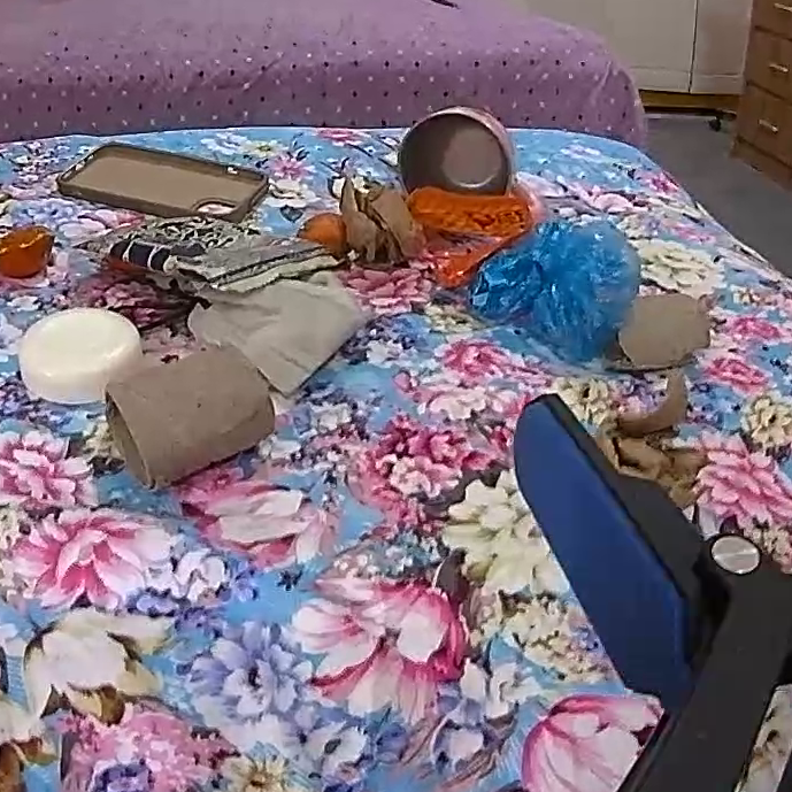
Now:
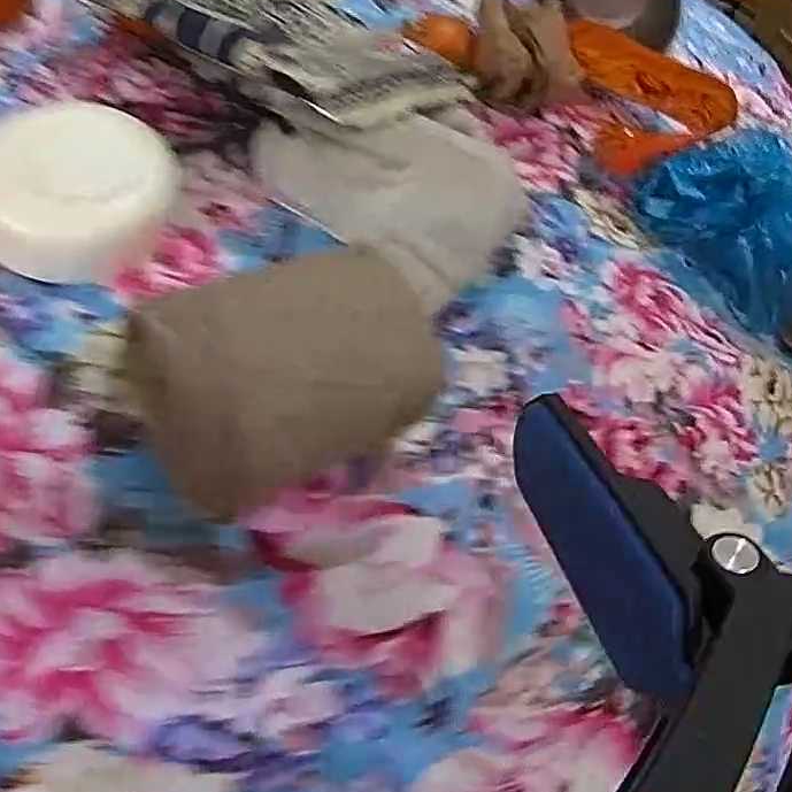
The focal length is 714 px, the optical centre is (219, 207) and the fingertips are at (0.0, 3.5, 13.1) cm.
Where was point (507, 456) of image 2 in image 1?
[349, 456]
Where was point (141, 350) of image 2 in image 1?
[115, 421]
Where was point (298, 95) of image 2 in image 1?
[204, 282]
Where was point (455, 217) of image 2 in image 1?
[308, 333]
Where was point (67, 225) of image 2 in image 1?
[75, 369]
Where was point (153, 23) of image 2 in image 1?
[121, 257]
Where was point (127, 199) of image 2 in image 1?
[108, 354]
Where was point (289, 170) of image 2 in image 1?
[208, 328]
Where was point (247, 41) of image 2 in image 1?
[169, 256]
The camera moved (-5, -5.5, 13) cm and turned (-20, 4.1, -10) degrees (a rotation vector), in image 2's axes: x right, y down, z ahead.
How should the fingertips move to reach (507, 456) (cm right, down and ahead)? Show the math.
Same point in image 1: (349, 456)
Lens distortion: large, but it mostly cancels out here
Corrected for the turn = (349, 456) rotated by (20, -4.1, 10) degrees = (269, 210)
Shift in y = 210 - 456 = -246 px
Pixels from centre = 210 - 207 = 3 px
Depth = (focal length · move down - pixels from centre · move ahead) / shift = (714 · (-5.5) - 3 · 13) / (-246) = (-3927 - 39) / (-246) = -3966 / (-246) = 16.1 cm
Right of the camera ≈ 7.3 cm
Down from the camera ≈ 6.3 cm
From the fingertips = (right, down, depth) - fingertips = (7.3, 6.3, 16.1) - (0.0, 3.5, 13.1) = (7.3, 2.8, 3.0) cm
If I closed now, would that point be between the fingertips? no
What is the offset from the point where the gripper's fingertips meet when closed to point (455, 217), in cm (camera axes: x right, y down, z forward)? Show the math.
Same point in image 1: (308, 333)
Lens distortion: small
Corrected for the turn = (308, 333) rotated by (20, -4.1, 10) degrees = (255, 91)
Shift in x = 255 - 455 = -200 px
Pixels from centre = 255 - 219 = 36 px
Depth = (focal length · move right - pixels from centre · move ahead) / shift = (714 · (-5) - 36 · 13) / (-200) = (-3570 - 468) / (-200) = -4038 / (-200) = 20.2 cm
Right of the camera ≈ 7.0 cm
Down from the camera ≈ 0.3 cm
From the fingertips = (right, down, depth) - fingertips = (7.0, 0.3, 20.2) - (0.0, 3.5, 13.1) = (7.0, -3.2, 7.1) cm
If I closed now, would that point be between the fingertips? no
